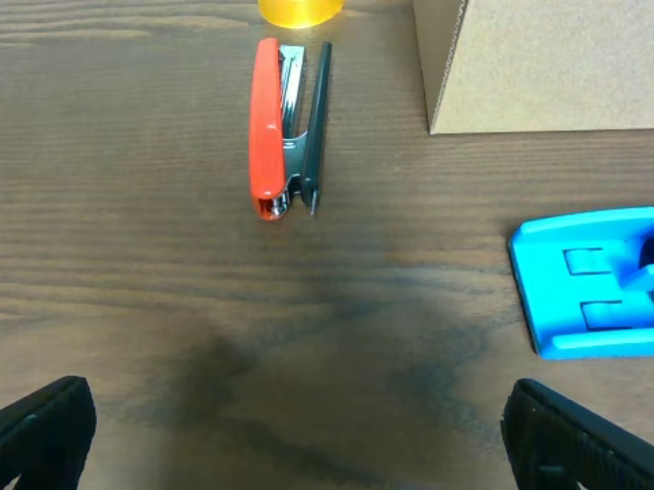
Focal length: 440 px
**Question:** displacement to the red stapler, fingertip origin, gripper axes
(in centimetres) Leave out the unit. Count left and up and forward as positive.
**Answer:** 0.4, 2.2, 12.8

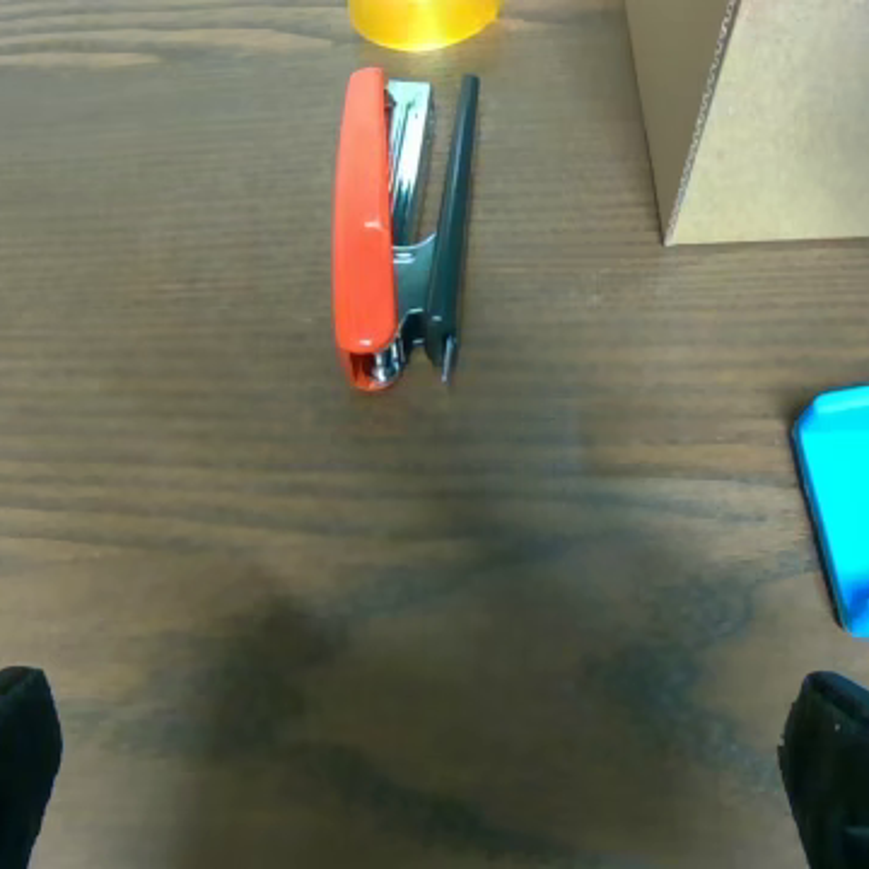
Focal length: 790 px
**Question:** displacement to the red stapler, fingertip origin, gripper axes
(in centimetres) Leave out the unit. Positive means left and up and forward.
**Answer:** 0.4, 2.2, 12.6

